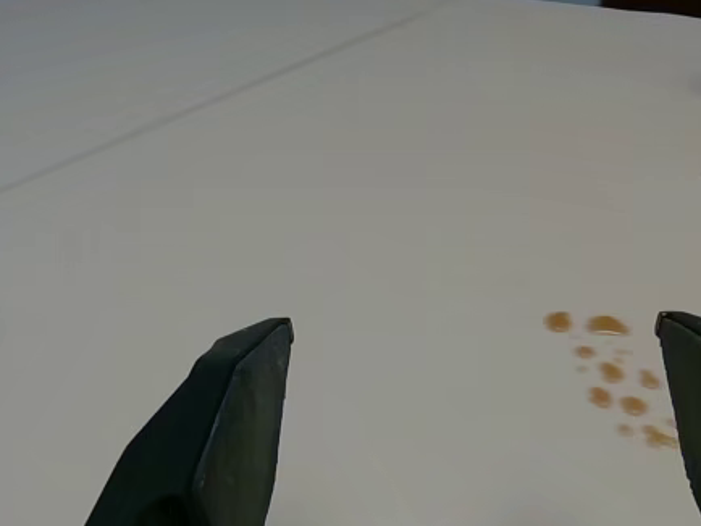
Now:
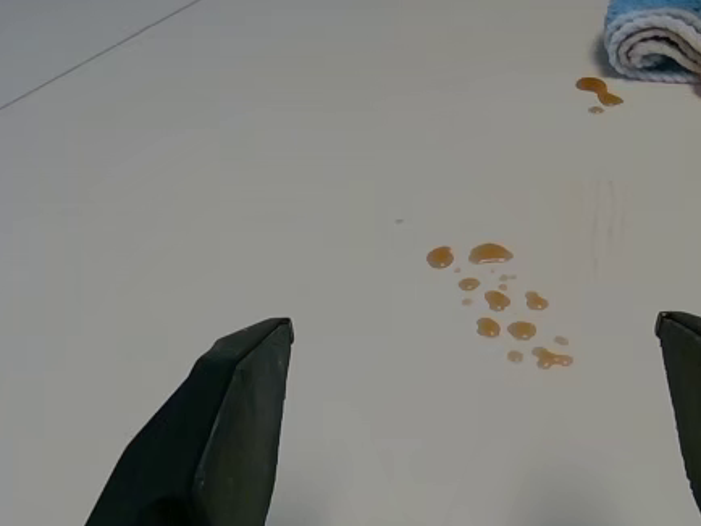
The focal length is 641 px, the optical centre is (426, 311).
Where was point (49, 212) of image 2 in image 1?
[200, 221]
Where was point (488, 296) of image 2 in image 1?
[602, 366]
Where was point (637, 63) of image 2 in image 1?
out of view
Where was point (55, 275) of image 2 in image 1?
[201, 279]
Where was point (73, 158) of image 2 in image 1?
[225, 176]
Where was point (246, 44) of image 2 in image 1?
[389, 93]
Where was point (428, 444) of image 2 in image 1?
[532, 500]
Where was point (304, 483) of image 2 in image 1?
[410, 514]
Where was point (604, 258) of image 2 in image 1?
out of view
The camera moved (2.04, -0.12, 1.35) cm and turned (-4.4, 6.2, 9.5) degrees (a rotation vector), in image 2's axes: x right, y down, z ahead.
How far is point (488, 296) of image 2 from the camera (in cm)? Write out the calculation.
Match in image 1: (602, 366)
Lens distortion: small
With the camera's turn undone = (602, 366) rotated by (4.4, -6.2, -9.5) degrees = (532, 293)
Parallax in x = 532 - 488 = 44 px
Pixels from centre = 532 - 426 = 106 px
Depth = (focal length * move right - pixels from centre * move ahead) / parallax = (641 * 2.04 - 106 * 1.35) / 44 = (1307.64 - 143.1) / 44 = 1164.54 / 44 = 26.5 cm
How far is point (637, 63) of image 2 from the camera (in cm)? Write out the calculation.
Match in image 1: out of view, so can't triangulate
Depth ≈ 39.6 cm
